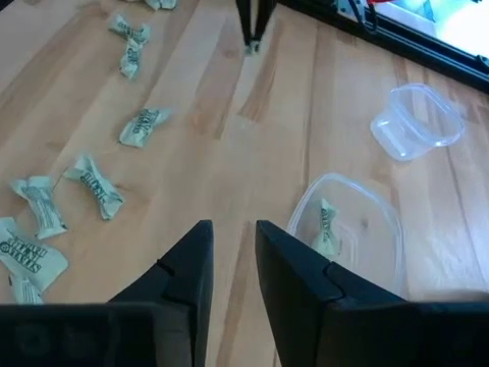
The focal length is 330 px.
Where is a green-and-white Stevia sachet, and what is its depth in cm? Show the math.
Location: (32, 259)
Edge pixels: (8, 269), (30, 238)
Apparent span = sqrt((30 - 8)^2 + (269 - 238)^2) = 38 px
Real span ≈ 2.5 cm
Depth = focal length * real span / apparent span = 330 * 2.5 / 38 = 21.7 cm
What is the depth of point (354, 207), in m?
0.357
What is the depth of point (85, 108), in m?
0.323
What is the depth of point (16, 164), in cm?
27.4
